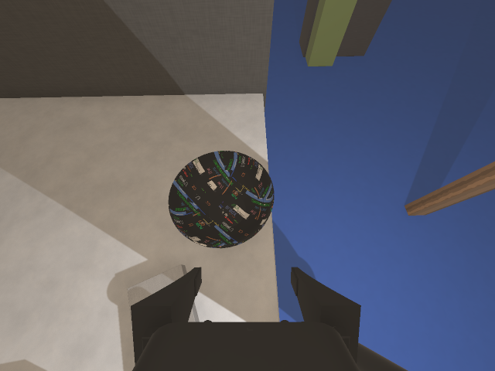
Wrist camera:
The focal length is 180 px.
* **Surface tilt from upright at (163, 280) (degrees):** 90 deg
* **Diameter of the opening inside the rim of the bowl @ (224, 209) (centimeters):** 17.7 centimeters
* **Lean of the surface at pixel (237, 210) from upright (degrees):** 90 deg
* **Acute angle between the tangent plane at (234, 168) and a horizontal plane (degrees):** 61 deg
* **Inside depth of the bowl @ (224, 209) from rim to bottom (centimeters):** 8.3 centimeters
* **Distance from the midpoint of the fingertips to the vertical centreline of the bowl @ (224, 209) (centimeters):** 13.8 centimeters
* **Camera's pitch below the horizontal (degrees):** 63 deg
